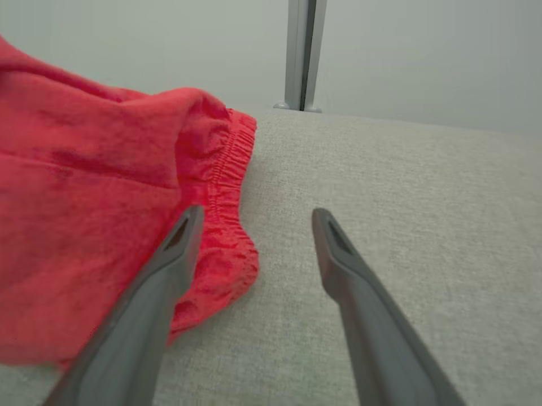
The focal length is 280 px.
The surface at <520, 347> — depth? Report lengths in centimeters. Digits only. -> 12.9
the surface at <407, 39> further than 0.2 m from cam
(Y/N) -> Y
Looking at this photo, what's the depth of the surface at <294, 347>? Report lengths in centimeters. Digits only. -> 12.8
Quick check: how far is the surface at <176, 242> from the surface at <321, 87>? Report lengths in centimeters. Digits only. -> 55.7
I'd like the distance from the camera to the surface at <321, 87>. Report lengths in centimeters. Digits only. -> 56.6
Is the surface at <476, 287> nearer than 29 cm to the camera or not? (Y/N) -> Y
